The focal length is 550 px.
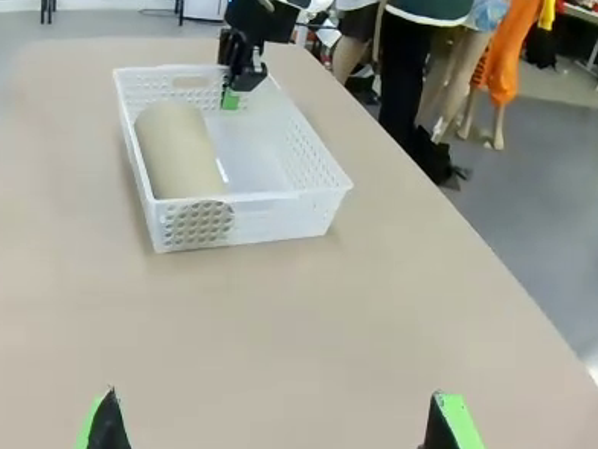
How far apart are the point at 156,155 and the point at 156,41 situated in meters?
0.572

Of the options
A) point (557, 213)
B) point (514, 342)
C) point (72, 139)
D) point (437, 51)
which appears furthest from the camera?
point (557, 213)

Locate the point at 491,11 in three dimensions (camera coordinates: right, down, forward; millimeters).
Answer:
(811, -889, 2105)

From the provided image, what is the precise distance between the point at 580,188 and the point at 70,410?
2.992 metres

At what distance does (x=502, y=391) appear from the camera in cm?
47.2

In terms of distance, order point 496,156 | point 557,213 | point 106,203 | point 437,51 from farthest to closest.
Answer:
point 496,156
point 557,213
point 437,51
point 106,203

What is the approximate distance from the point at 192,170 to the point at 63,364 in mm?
220

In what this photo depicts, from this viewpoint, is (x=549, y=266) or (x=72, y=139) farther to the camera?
(x=549, y=266)

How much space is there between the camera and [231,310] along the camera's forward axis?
1.622 ft

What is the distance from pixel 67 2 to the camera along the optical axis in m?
3.599

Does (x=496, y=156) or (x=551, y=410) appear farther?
(x=496, y=156)

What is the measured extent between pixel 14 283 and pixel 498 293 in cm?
49.8

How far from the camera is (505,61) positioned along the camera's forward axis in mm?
2701

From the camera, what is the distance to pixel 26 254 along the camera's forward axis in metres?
0.497

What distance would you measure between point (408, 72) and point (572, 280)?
1.079 metres

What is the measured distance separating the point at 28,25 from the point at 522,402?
3.820 m

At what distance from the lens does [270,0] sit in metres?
0.621

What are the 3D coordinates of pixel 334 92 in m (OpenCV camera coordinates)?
(0.063, -0.230, 0.945)

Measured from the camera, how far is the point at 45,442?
349 mm

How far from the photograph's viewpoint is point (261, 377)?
439 millimetres

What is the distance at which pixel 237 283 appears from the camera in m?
0.523

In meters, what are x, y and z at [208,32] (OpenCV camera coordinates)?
(-0.621, -1.335, 3.661)

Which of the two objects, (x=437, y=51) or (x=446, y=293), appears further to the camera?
(x=437, y=51)
